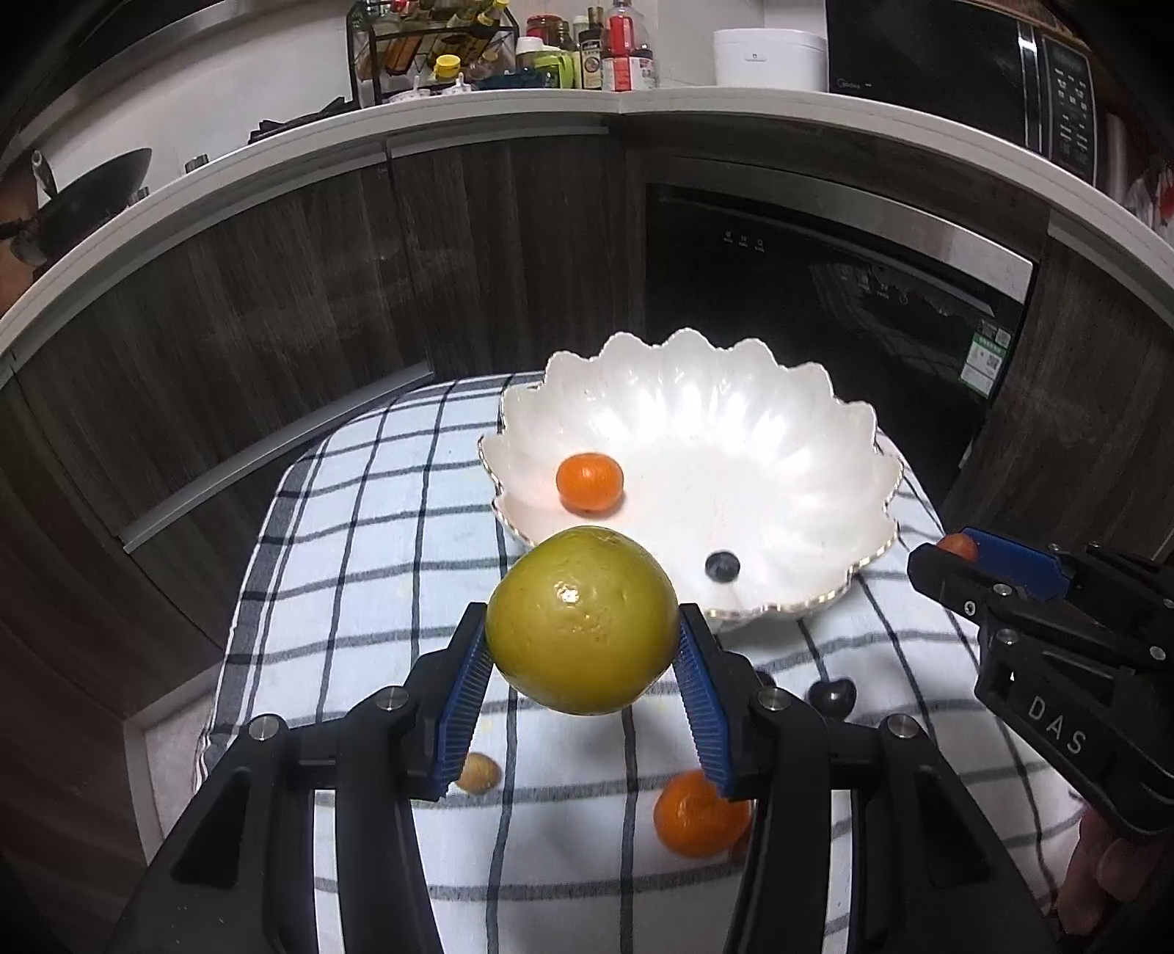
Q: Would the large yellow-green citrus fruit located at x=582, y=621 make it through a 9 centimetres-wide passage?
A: yep
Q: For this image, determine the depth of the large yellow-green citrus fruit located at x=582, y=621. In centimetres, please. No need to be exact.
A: It's about 9 centimetres away.
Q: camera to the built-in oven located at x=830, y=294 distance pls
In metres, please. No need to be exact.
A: Its depth is about 0.48 metres.
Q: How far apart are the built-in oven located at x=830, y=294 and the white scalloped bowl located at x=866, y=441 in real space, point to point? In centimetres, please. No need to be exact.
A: About 32 centimetres apart.
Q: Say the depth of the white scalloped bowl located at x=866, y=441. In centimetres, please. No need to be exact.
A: Roughly 28 centimetres.
